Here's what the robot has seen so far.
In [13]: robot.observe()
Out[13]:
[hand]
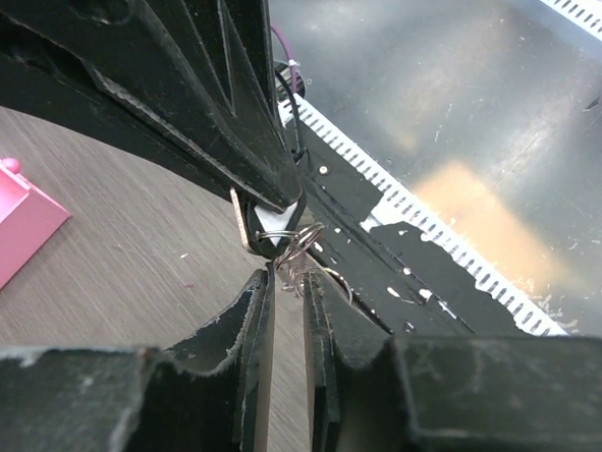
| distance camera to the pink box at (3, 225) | 0.384 meters |
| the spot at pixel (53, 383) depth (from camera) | 0.032 meters |
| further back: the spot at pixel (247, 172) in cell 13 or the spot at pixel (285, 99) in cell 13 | The spot at pixel (285, 99) in cell 13 |
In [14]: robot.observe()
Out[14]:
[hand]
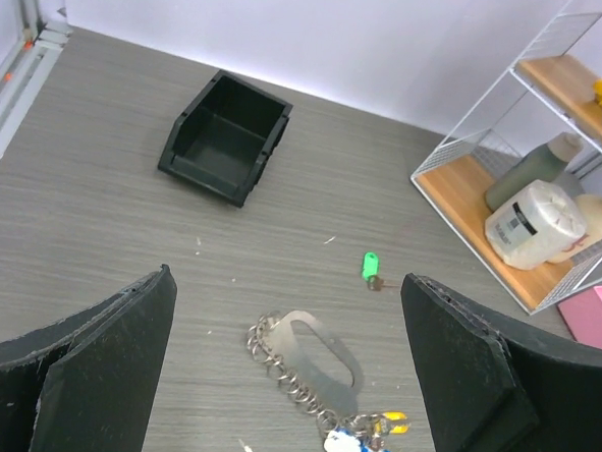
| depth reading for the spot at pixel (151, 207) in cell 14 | 0.505 meters |
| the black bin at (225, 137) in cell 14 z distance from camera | 0.615 meters |
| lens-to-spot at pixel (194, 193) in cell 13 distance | 0.461 meters |
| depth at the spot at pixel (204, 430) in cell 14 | 0.384 meters |
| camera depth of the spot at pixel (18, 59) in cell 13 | 0.070 meters |
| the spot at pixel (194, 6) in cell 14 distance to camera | 0.650 meters |
